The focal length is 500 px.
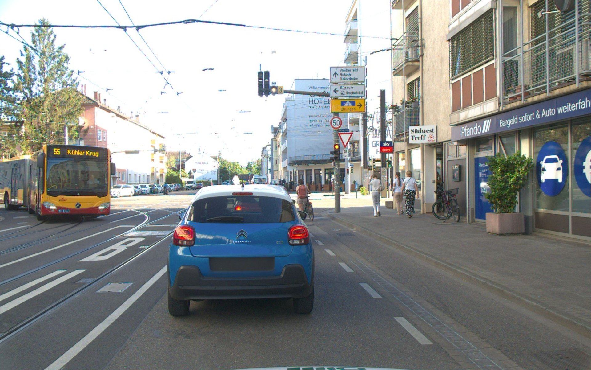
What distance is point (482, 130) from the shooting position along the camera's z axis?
13.6 meters

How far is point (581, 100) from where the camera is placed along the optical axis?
9.52 metres

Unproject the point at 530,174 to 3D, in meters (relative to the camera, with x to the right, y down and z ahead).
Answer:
(5.63, -0.18, 12.17)

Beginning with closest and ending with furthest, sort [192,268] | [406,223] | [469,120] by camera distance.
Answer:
[192,268] → [469,120] → [406,223]

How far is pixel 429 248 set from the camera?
10.5 meters

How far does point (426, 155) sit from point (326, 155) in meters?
55.6

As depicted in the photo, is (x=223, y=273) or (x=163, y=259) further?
(x=163, y=259)

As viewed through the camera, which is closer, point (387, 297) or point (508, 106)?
point (387, 297)

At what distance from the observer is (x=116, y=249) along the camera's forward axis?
1154 cm

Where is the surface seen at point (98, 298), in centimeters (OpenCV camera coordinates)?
(-272, 150, 673)

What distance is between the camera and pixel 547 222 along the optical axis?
11648 mm

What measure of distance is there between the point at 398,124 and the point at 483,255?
12581 mm

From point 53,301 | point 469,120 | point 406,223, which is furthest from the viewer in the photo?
point 406,223

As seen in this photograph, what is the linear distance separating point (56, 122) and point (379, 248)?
54.5 metres

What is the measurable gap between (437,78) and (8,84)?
55.4 metres

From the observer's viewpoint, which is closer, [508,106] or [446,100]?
[508,106]

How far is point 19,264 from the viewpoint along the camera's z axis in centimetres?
958

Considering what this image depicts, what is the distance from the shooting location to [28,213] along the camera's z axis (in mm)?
27883

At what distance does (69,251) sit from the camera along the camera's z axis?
37.4 ft

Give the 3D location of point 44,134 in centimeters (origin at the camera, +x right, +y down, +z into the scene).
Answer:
(-2955, -517, 5741)

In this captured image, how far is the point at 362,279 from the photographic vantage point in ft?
26.5

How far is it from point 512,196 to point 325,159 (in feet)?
207

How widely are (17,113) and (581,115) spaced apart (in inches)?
2368
